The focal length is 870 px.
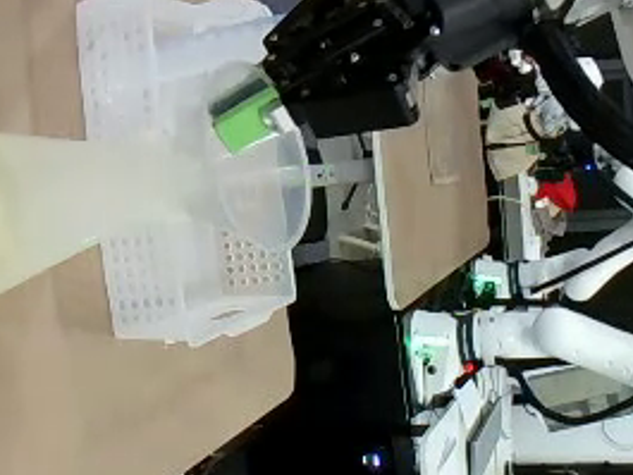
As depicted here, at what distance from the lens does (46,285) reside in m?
0.61

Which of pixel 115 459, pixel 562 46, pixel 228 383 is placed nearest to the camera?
pixel 562 46

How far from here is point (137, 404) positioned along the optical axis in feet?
2.28

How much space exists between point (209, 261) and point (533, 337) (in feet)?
3.96

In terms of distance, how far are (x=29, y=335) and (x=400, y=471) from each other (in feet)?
7.78

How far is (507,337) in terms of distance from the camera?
189.3cm

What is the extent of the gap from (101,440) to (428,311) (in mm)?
1398

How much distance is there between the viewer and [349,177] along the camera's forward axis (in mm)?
1894

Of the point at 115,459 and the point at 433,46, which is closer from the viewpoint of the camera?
the point at 433,46

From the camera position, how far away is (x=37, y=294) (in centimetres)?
59.2

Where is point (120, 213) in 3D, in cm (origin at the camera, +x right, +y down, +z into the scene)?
(-10.8, -1.5, 47.2)

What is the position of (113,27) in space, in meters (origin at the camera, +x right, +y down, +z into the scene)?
(-0.158, -0.163, 0.646)

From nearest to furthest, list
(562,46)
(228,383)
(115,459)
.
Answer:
(562,46) → (115,459) → (228,383)

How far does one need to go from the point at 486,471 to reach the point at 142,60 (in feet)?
6.76

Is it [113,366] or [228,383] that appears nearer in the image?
[113,366]

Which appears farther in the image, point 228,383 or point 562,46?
point 228,383

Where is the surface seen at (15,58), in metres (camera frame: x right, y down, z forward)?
(-0.217, -0.132, 0.591)

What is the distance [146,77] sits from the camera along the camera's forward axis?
2.081ft

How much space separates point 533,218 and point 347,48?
376.0 cm

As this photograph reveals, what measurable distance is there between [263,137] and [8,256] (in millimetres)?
167

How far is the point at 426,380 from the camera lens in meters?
1.96

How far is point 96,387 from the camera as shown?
2.116ft

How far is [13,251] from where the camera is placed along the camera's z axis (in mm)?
490
